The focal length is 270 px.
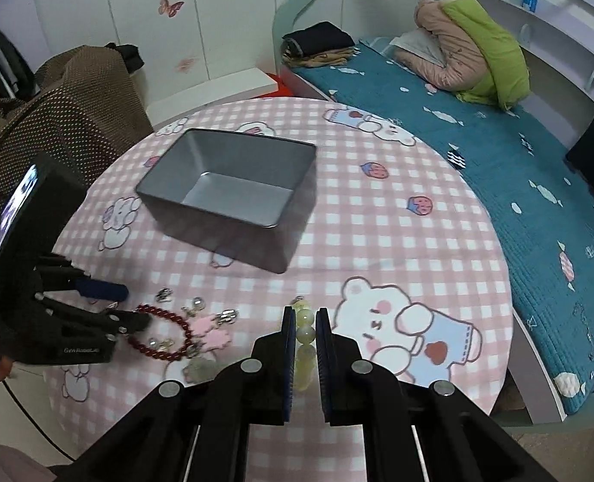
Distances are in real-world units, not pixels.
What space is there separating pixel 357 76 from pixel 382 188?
1.014m

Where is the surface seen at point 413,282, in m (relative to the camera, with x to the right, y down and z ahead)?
(0.100, 0.036, 0.212)

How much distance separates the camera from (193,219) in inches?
7.74

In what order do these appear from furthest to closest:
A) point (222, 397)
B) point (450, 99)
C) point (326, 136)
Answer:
1. point (450, 99)
2. point (326, 136)
3. point (222, 397)

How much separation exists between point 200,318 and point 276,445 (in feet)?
0.387

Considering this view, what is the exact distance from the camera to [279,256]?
0.660ft

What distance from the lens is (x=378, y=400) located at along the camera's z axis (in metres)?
0.061

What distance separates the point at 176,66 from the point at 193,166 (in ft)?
3.906

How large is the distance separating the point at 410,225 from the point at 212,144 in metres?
0.214

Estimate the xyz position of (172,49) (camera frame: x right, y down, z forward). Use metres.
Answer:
(-0.607, -0.934, 0.933)

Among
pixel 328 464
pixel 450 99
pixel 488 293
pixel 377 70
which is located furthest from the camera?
pixel 377 70

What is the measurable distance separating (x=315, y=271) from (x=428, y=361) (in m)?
0.121

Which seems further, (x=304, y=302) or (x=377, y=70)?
(x=377, y=70)

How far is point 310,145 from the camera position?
0.213 meters

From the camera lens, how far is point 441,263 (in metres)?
0.220

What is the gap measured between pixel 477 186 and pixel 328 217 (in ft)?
2.101

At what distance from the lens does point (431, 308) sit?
0.651 feet

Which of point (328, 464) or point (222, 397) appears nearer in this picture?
point (222, 397)

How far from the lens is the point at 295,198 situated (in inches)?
7.41

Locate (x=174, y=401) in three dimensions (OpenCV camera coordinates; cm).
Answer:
(-3.5, 4.5, 5.9)

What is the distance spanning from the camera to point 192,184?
0.928ft

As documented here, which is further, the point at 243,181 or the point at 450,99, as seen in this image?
the point at 450,99

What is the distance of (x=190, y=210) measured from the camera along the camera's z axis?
7.30 inches
